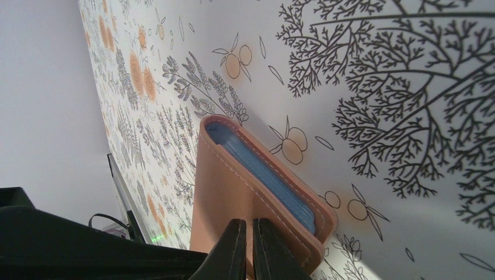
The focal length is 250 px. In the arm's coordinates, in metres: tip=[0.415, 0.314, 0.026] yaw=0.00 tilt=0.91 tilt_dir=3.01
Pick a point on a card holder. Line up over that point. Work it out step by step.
Card holder: at (248, 189)
Going straight down, the gripper lands at: (287, 213)
Gap right in the image ≈ -0.006 m
Gap up in the image ≈ 0.015 m
Image right, in the arm's axes = (cos(yaw), sin(yaw)) = (cos(0.00), sin(0.00)) = (1.000, 0.000)
Image up, in the arm's axes = (-sin(yaw), cos(yaw)) = (0.000, 1.000)
Move = gap right × image right + gap up × image up = -0.006 × (1.000, 0.000) + 0.015 × (0.000, 1.000) = (-0.006, 0.015) m
New position = tip + move = (0.415, 0.314) + (-0.006, 0.015) = (0.409, 0.329) m
Length of the move = √((-0.006)² + 0.015²) = 0.016 m
Lined up to begin with (within 0.02 m)? 0.016 < 0.02, so yes
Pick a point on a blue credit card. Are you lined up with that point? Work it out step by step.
Blue credit card: at (220, 133)
Going straight down, the gripper lands at: (287, 213)
Gap right in the image ≈ -0.034 m
Gap up in the image ≈ 0.029 m
Image right, in the arm's axes = (cos(yaw), sin(yaw)) = (cos(0.00), sin(0.00)) = (1.000, 0.000)
Image up, in the arm's axes = (-sin(yaw), cos(yaw)) = (0.000, 1.000)
Move = gap right × image right + gap up × image up = -0.034 × (1.000, 0.000) + 0.029 × (0.000, 1.000) = (-0.034, 0.029) m
New position = tip + move = (0.415, 0.314) + (-0.034, 0.029) = (0.381, 0.343) m
Length of the move = √((-0.034)² + 0.029²) = 0.045 m
Lined up (within 0.02 m)? 0.045 ≥ 0.02, so no
